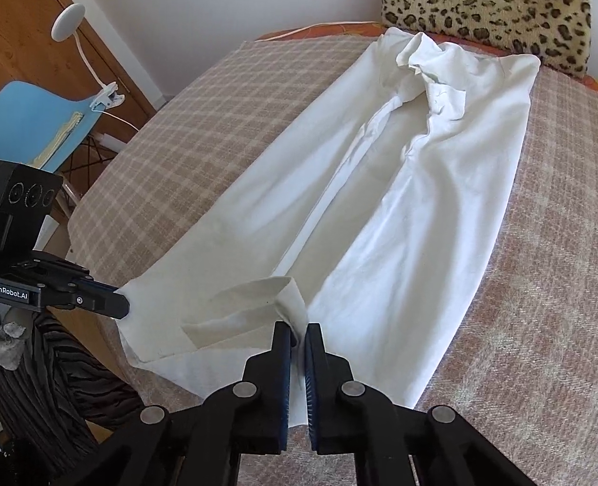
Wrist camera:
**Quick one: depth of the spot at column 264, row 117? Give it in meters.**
0.339 m

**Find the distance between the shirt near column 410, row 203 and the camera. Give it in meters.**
0.199 m

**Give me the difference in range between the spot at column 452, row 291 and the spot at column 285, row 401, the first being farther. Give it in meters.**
0.081 m

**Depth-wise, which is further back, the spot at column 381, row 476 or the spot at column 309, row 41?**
The spot at column 309, row 41

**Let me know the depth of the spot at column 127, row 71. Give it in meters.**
1.310 m

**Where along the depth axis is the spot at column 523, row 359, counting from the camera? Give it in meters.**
0.125 m

